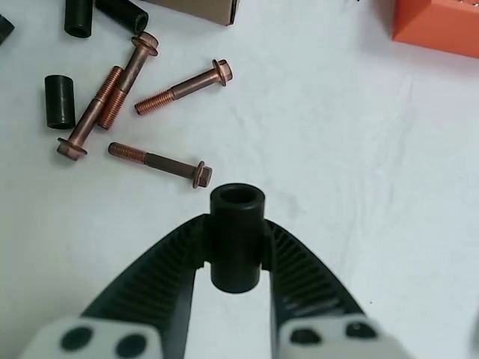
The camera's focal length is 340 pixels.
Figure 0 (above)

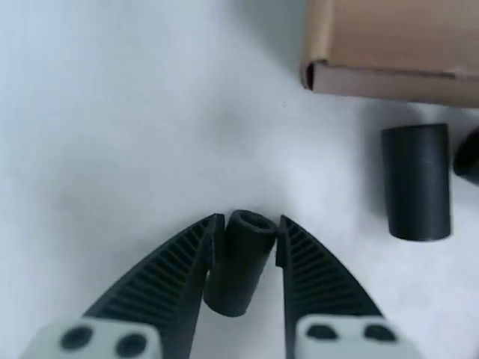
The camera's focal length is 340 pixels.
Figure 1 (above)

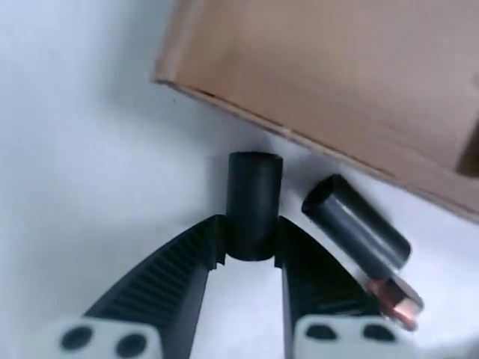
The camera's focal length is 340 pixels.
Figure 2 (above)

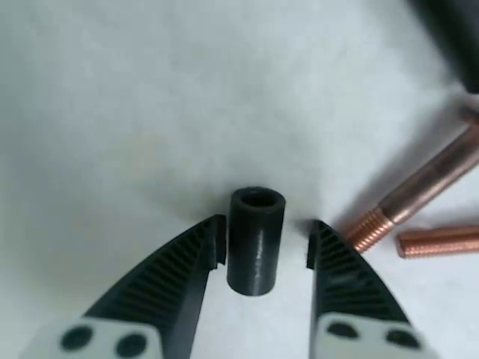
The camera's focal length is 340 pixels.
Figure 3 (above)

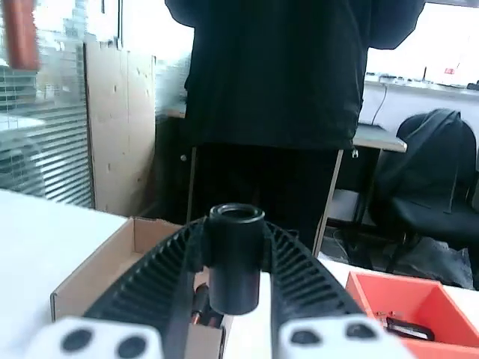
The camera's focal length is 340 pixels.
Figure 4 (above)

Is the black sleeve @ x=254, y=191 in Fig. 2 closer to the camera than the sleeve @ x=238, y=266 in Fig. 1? Yep.
